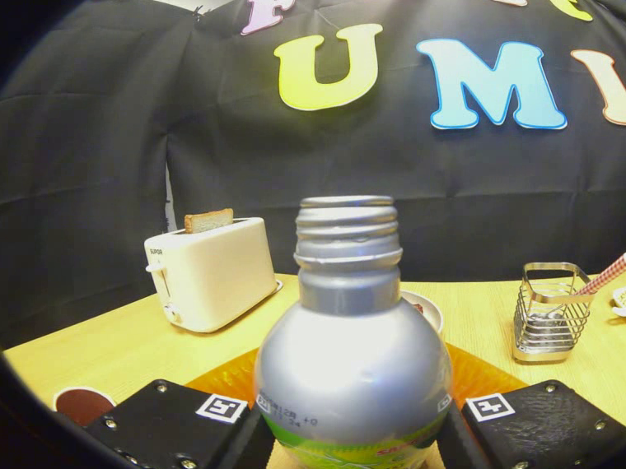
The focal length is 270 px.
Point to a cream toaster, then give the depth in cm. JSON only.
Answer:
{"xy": [211, 276], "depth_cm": 36.8}

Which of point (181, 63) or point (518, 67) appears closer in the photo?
point (518, 67)

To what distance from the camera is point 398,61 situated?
0.498 metres

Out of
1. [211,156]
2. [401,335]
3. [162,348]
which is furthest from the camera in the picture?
[211,156]

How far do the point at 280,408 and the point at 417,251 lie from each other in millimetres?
549

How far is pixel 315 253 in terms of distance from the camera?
7.7cm

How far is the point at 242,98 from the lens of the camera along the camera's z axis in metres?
0.714

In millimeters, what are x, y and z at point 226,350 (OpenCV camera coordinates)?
(-117, 168, 307)

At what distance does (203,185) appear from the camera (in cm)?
83.5

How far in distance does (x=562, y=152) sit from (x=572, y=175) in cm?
6.2

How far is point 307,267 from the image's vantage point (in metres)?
0.080

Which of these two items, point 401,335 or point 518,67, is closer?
point 401,335

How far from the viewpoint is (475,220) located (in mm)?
490

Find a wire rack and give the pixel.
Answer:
(548, 313)

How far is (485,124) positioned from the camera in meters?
0.442

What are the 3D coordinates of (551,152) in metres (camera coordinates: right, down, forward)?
(0.494, -0.205, 0.379)

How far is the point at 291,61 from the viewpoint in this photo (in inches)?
24.38

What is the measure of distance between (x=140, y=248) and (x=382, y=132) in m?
0.933

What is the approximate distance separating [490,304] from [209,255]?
41.0cm
